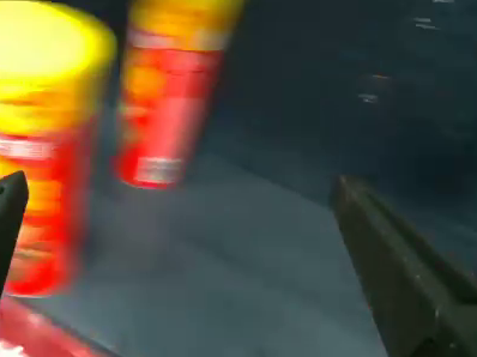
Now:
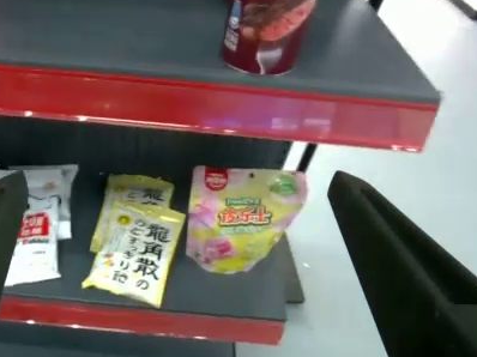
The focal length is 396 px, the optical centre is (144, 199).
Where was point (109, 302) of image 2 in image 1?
out of view
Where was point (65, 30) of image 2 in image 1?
[241, 339]
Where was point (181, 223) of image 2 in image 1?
out of view
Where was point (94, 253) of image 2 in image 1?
out of view
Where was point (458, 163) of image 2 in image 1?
out of view
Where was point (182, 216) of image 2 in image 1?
out of view
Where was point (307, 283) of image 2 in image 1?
out of view
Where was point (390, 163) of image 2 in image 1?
out of view
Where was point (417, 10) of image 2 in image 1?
out of view
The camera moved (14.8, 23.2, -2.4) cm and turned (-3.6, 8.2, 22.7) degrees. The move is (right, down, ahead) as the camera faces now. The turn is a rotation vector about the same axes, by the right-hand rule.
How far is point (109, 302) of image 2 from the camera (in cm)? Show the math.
Same point in image 1: out of view, so can't triangulate
Depth ≈ 64.9 cm
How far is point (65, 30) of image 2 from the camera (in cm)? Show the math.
Same point in image 1: (241, 339)
Lens distortion: small
With the camera's turn undone = (241, 339) rotated by (3.6, -8.2, -22.7) degrees = (222, 273)
Disparity in y = 273 − 30 = 243 px
Pixels from centre = 273 − 199 = 74 px
Depth = (focal length × move down − pixels from centre × move ahead) / disparity = (396 × 23.2 − 74 × (-2.4)) / 243 = (9187.2 − (-177.6)) / 243 = 9364.8 / 243 = 38.5 cm
